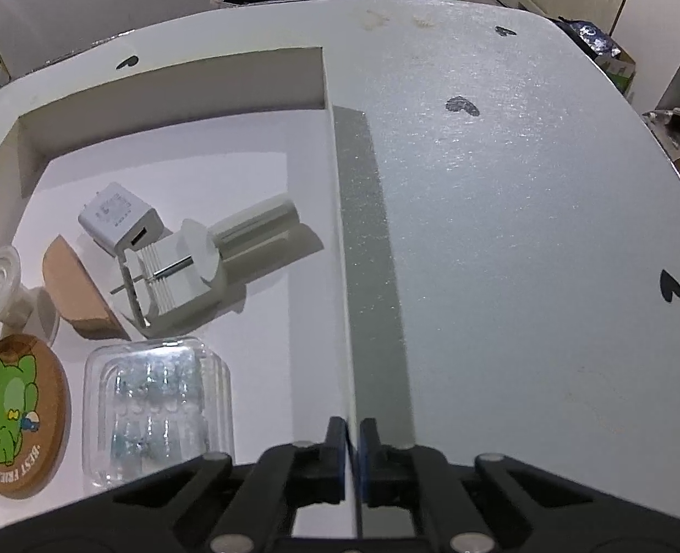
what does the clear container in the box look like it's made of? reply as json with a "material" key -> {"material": "plastic"}
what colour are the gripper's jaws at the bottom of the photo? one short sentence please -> the gripper's jaws are black.
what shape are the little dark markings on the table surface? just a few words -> small dark hearts
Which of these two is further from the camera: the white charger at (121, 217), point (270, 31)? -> That's point (270, 31).
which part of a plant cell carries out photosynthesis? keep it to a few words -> the chloroplasts
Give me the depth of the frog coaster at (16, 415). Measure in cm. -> Around 17.1 cm.
